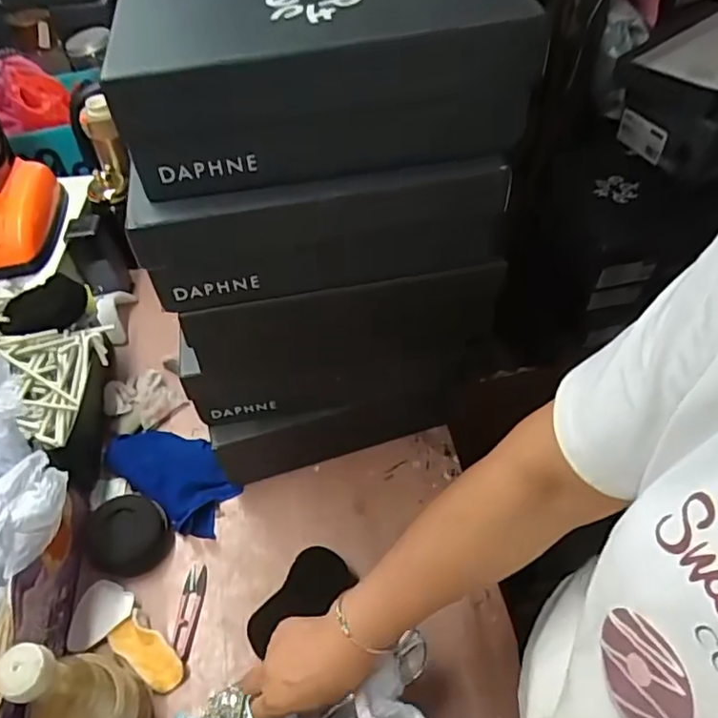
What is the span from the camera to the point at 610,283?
3.604ft

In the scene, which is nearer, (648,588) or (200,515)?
(648,588)

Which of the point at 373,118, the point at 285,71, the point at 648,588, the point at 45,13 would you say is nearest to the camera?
the point at 648,588

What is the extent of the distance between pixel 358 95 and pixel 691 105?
719mm

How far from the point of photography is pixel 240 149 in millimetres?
438

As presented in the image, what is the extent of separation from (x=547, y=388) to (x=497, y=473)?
845 millimetres

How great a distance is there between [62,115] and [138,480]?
65.4cm

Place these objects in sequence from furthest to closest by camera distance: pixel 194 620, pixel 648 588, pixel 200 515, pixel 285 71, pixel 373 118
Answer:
pixel 200 515 > pixel 194 620 > pixel 373 118 > pixel 285 71 > pixel 648 588

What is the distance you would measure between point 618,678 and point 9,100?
1.186m

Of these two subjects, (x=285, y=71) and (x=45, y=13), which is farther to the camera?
(x=45, y=13)

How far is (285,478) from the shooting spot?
2.363ft

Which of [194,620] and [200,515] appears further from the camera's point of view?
[200,515]

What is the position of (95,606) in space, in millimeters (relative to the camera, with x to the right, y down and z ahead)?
(-289, 272, 609)

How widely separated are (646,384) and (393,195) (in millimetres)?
247

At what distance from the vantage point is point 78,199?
888 millimetres

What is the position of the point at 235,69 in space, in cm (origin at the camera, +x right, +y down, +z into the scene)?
(-8.1, -18.6, 39.6)

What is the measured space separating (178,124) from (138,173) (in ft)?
0.160

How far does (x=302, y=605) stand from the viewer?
59.5 cm

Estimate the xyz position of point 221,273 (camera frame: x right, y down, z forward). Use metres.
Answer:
(-0.115, -0.069, 0.489)

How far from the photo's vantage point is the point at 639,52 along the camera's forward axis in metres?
1.013

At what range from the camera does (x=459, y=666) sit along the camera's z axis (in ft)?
1.857

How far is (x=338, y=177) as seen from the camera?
0.475 m

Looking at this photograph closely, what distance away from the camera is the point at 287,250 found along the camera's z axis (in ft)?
1.596
